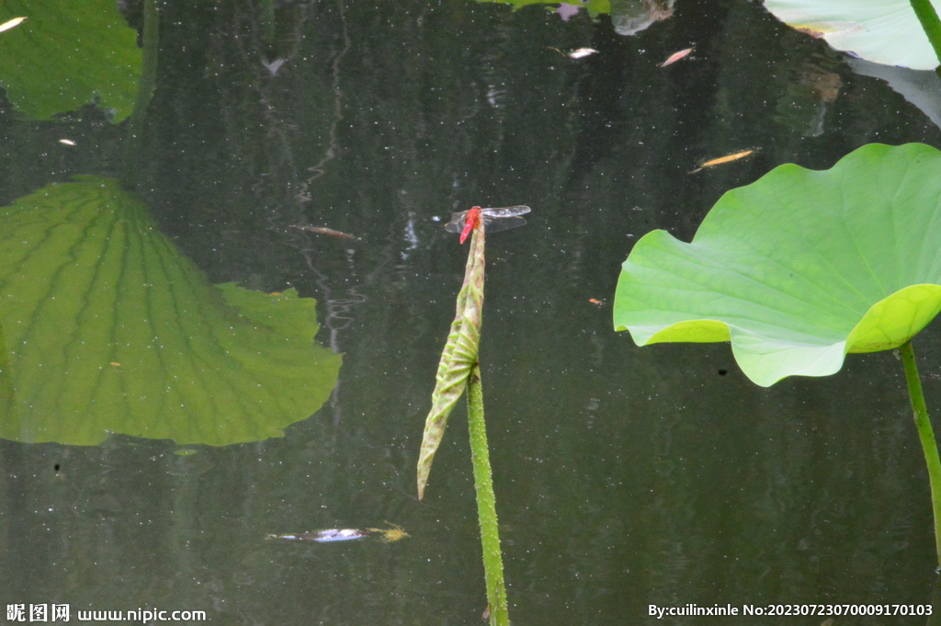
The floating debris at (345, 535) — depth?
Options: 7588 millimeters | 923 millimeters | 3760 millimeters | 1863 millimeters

923 millimeters

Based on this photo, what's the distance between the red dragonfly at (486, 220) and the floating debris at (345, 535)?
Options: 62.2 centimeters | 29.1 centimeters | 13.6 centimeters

29.1 centimeters

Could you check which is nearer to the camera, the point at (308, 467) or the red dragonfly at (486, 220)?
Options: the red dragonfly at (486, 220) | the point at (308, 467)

the red dragonfly at (486, 220)

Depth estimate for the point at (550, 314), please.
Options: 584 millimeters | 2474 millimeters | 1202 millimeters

1202 millimeters

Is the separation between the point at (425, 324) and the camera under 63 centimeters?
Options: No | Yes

No

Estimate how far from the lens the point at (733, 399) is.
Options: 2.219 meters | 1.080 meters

1.080 meters

